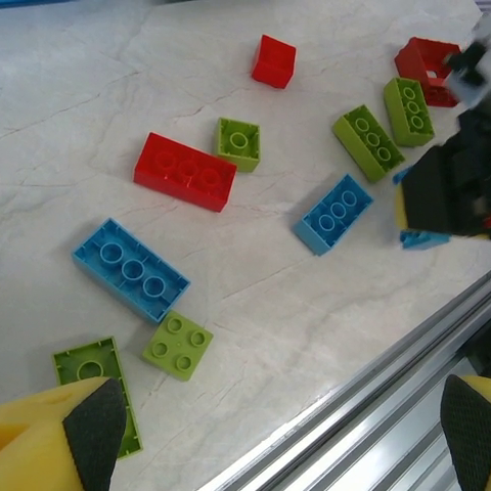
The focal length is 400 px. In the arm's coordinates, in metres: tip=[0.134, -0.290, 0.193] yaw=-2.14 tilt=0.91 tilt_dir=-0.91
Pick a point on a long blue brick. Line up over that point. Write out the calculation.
Long blue brick: pixel (132, 271)
Spot straight below the gripper: (165, 405)
Gap right in the image ≈ -0.030 m
Gap up in the image ≈ 0.075 m
Image right, in the arm's axes = (cos(yaw), sin(yaw)) = (cos(-2.14), sin(-2.14)) = (-0.539, -0.842)
Image up, in the arm's axes = (-sin(yaw), cos(yaw)) = (0.842, -0.539)
Move = gap right × image right + gap up × image up = -0.030 × (-0.539, -0.842) + 0.075 × (0.842, -0.539) = (0.079, -0.015) m
Target = tip + move = (0.134, -0.290) + (0.079, -0.015) = (0.213, -0.305) m
Distance to move = √(0.079² + (-0.015)²) = 0.080 m
Lined up to begin with (within 0.02 m)? 0.080 ≥ 0.02, so no
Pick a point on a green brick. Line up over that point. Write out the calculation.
Green brick: pixel (359, 132)
Spot straight below the gripper: (165, 405)
Gap right in the image ≈ 0.137 m
Gap up in the image ≈ 0.220 m
Image right, in the arm's axes = (cos(yaw), sin(yaw)) = (cos(-2.14), sin(-2.14)) = (-0.539, -0.842)
Image up, in the arm's axes = (-sin(yaw), cos(yaw)) = (0.842, -0.539)
Move = gap right × image right + gap up × image up = 0.137 × (-0.539, -0.842) + 0.220 × (0.842, -0.539) = (0.111, -0.234) m
Target = tip + move = (0.134, -0.290) + (0.111, -0.234) = (0.245, -0.524) m
Distance to move = √(0.111² + (-0.234)²) = 0.259 m
Lined up to begin with (within 0.02 m)? 0.259 ≥ 0.02, so no
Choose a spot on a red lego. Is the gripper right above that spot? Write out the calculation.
Red lego: pixel (170, 168)
Spot straight below the gripper: (165, 405)
Gap right in the image ≈ -0.015 m
Gap up in the image ≈ 0.148 m
Image right, in the arm's axes = (cos(yaw), sin(yaw)) = (cos(-2.14), sin(-2.14)) = (-0.539, -0.842)
Image up, in the arm's axes = (-sin(yaw), cos(yaw)) = (0.842, -0.539)
Move = gap right × image right + gap up × image up = -0.015 × (-0.539, -0.842) + 0.148 × (0.842, -0.539) = (0.133, -0.067) m
Target = tip + move = (0.134, -0.290) + (0.133, -0.067) = (0.267, -0.357) m
Distance to move = √(0.133² + (-0.067)²) = 0.149 m
Lined up (within 0.02 m)? 0.149 ≥ 0.02, so no
